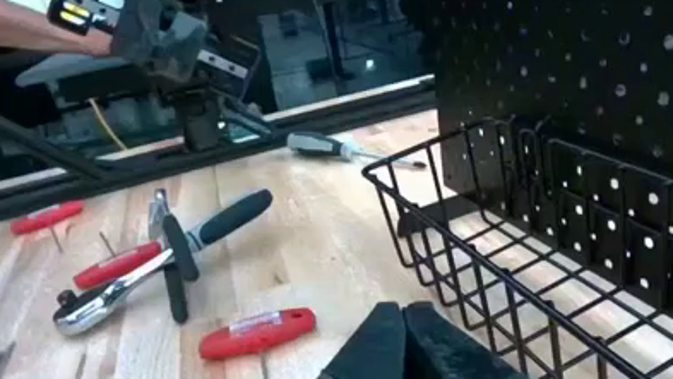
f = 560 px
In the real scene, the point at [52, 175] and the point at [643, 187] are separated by 71.6 centimeters, point to point.
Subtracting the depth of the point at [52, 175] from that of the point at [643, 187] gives -46.8 centimeters.
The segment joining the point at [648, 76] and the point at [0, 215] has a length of 71.6 centimeters.
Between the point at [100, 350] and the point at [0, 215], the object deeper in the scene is the point at [0, 215].
